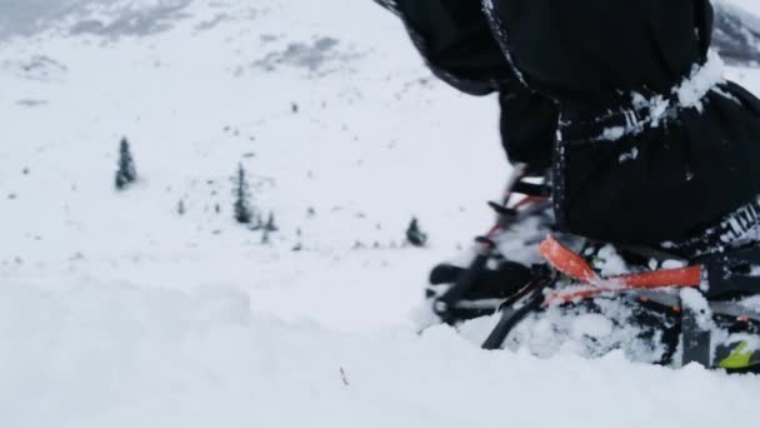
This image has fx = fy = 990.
Seen from the camera, the red strap at (613,283) lies at a depth of 986 millimetres.
The z-distance from the camera to the spot at pixel (658,179) is 942 millimetres.
The snow chunk at (700,81) sits 944 millimetres from the camera.
The image puts the spot at pixel (733,101) at a depth of 967 millimetres.
Along the camera's viewing axis, the spot at pixel (630,257) is 995 millimetres out.
The estimated depth of the spot at pixel (703,182) from the camera is 939 millimetres.
